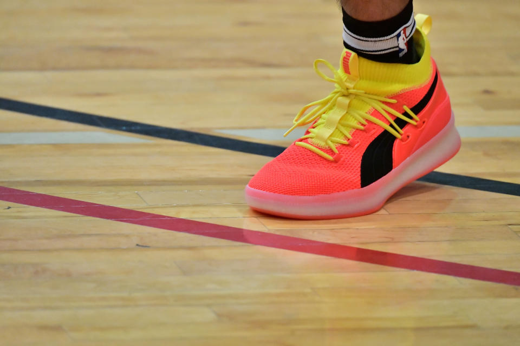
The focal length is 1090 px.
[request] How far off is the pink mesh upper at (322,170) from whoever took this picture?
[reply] approximately 1.47 m
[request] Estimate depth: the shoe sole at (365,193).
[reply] approximately 1.47 m
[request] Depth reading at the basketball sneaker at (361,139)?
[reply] approximately 1.48 m
